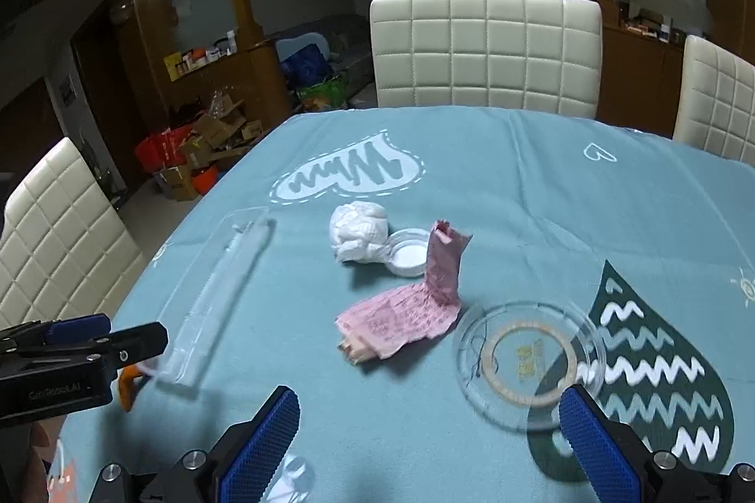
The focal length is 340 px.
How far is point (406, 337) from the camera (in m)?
0.190
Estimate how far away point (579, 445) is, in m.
0.093
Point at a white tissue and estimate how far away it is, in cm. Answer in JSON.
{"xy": [357, 225], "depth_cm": 22.2}
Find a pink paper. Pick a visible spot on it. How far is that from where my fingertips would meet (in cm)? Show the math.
Where the fingertips would meet: at (431, 394), depth ~ 12.9 cm
Pink paper: at (375, 326), depth ~ 19.1 cm
Ahead = object depth - fingertip depth = 19.1 - 12.9 = 6.2 cm
Right of the fingertips ~ -3.1 cm
Down from the fingertips ~ -2.2 cm
Straight-line distance = sqrt(ahead**2 + right**2 + down**2) = sqrt(6.2**2 + (-3.1)**2 + (-2.2)**2) = 7.3 cm
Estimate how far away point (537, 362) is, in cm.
18.7
